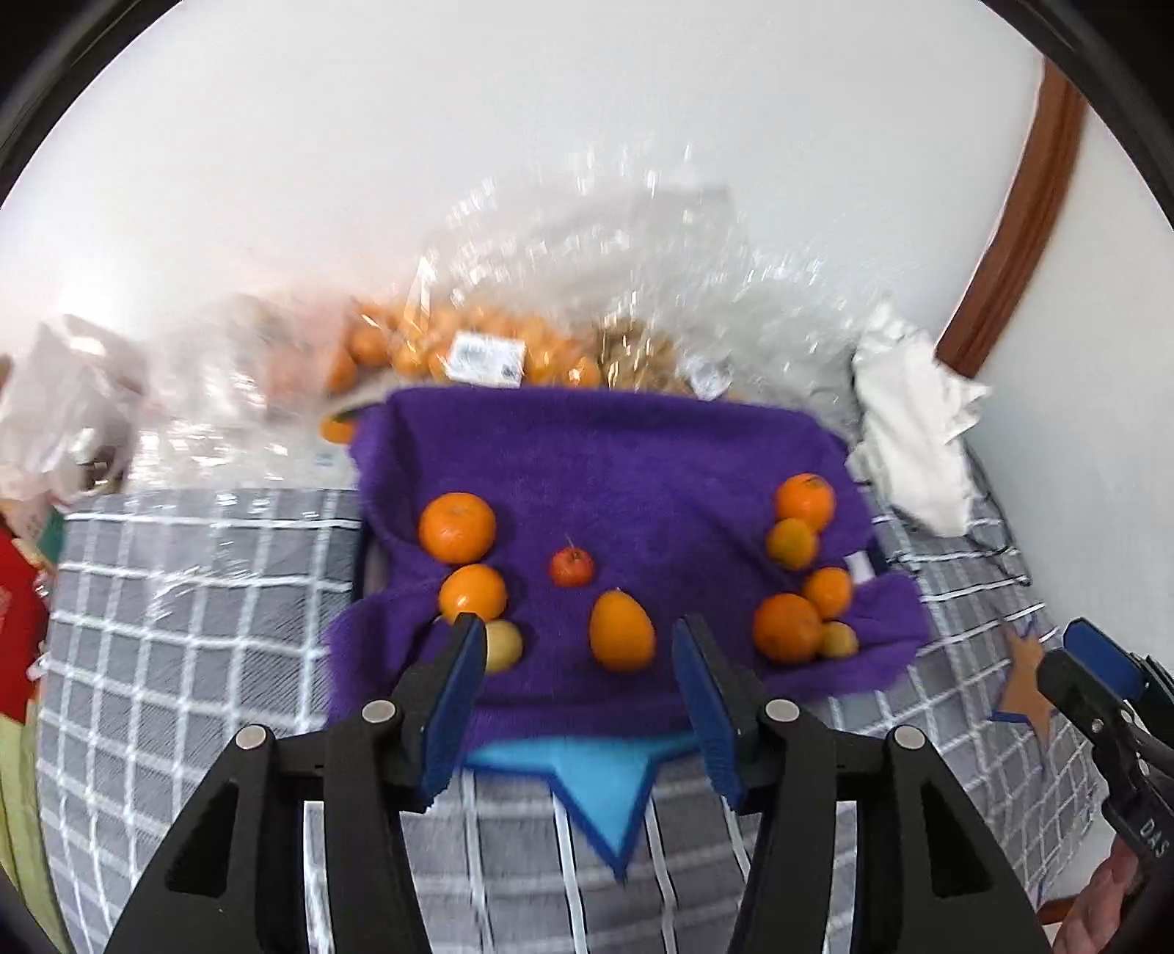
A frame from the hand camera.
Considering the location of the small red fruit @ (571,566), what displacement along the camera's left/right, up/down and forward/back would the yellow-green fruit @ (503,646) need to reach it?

Right: 0.032m; up: 0.034m; forward: 0.036m

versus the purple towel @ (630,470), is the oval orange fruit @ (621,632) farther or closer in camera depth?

Closer

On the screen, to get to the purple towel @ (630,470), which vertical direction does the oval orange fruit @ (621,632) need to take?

Up

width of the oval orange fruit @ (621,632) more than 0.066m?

No

